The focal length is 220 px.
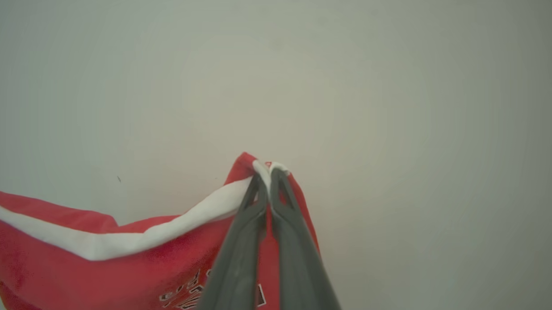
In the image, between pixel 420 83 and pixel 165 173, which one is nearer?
pixel 420 83

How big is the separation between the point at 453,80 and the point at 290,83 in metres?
0.15

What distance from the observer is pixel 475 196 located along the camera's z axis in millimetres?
221

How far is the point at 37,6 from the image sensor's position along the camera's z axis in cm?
27.1

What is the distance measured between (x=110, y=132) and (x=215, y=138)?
13.0 centimetres

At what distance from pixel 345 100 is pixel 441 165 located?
0.398ft

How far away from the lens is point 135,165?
26.7cm

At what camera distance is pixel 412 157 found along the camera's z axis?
234mm

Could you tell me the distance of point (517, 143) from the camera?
0.20 metres

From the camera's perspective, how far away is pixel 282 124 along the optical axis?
24.8 centimetres

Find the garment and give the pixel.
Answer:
(102, 270)

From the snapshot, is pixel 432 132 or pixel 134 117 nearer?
pixel 432 132

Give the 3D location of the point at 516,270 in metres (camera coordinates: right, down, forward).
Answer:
(0.267, 0.128, 0.220)

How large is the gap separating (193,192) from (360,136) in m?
0.21

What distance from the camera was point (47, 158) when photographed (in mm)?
282

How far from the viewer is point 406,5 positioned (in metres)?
0.20

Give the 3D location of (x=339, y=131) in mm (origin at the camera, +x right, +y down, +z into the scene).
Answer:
(70, -26, 245)
